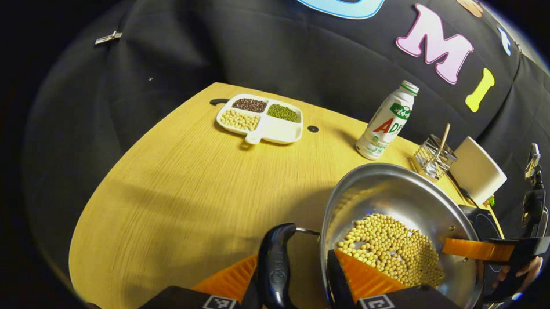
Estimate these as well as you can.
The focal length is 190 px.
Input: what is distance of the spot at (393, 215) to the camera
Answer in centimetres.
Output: It's 21.4 cm away.
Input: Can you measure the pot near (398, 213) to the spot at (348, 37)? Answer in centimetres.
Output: approx 55.6 cm
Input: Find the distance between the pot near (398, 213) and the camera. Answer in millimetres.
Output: It's 215 mm away.
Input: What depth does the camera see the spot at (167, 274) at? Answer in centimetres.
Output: Roughly 11.4 cm from the viewpoint.
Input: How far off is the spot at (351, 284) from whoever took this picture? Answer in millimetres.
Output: Estimated at 70 mm.
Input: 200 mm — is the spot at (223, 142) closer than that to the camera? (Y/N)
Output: N
